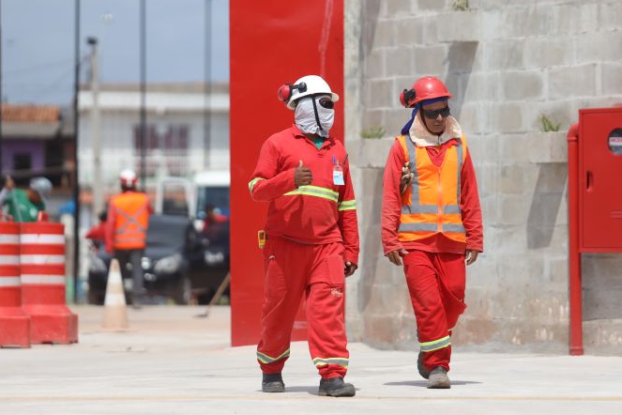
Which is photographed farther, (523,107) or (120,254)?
(120,254)

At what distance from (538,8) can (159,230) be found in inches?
655

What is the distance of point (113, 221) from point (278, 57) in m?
8.77

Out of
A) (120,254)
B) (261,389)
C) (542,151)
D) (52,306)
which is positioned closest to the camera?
(261,389)

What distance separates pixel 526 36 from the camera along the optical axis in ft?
43.3

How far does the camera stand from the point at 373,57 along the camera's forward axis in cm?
1412

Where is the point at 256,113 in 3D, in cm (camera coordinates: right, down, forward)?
(-48, -84, 1415)

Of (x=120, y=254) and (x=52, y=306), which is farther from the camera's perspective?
(x=120, y=254)

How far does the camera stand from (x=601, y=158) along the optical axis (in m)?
12.7

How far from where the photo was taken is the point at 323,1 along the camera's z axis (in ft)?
46.6

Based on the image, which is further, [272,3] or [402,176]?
[272,3]

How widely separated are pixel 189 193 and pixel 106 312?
88.9 ft

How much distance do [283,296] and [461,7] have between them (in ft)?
15.1

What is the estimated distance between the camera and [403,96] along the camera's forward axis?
10296mm

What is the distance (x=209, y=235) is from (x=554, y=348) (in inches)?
759

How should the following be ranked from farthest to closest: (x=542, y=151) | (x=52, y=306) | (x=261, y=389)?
(x=52, y=306), (x=542, y=151), (x=261, y=389)

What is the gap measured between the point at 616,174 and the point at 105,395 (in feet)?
16.3

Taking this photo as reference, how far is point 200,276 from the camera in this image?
1161 inches

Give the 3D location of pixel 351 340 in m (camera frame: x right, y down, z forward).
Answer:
(0.36, 1.19, 14.26)

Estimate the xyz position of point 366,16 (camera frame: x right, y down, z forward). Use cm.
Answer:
(49, -170, 1418)

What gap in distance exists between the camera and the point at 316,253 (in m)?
9.70

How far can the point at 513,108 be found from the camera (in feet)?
43.5

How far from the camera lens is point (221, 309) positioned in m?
24.4
